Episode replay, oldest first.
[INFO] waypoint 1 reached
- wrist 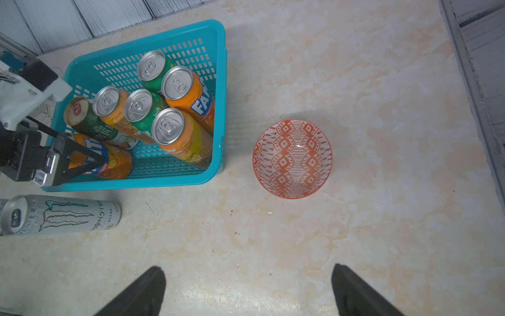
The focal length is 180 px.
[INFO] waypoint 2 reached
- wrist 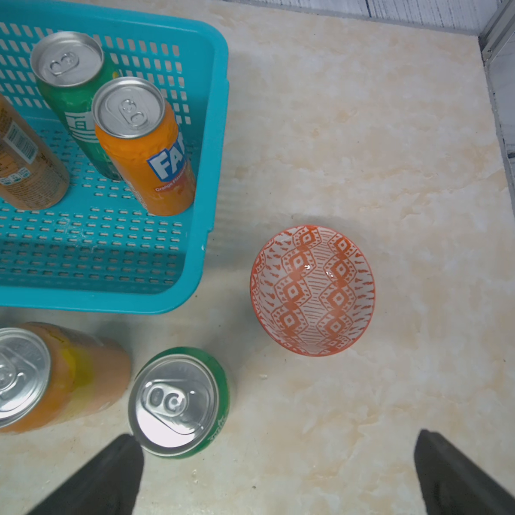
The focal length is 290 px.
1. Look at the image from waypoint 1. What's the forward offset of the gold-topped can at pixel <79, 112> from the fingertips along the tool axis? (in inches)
approx. 9.8 inches
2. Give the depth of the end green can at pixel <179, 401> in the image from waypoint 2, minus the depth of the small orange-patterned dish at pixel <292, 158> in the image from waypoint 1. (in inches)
-5.0 inches
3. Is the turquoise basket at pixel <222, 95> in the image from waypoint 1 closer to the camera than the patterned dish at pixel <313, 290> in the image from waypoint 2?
yes
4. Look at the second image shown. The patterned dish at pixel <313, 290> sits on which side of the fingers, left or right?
right
